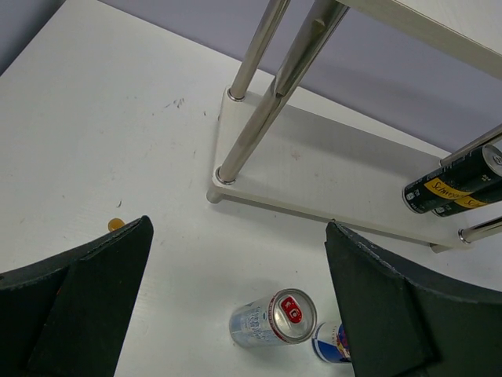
**Question:** What's the actual width across the silver can at <283, 318> (meters)?
**Answer:** The width of the silver can at <283, 318> is 0.050 m.

**Question:** The silver can at <283, 318> and the silver shelf leg at <325, 16>: which is further from the camera?
**Answer:** Looking at the silver can at <283, 318> and the silver shelf leg at <325, 16>, the one further back is the silver can.

**Question:** Not the pixel distance, the real one: how far is the silver can at <283, 318> from the silver shelf leg at <325, 16> (meters)?
**Answer:** Straight-line distance, the silver can at <283, 318> to the silver shelf leg at <325, 16>: 0.264 m.

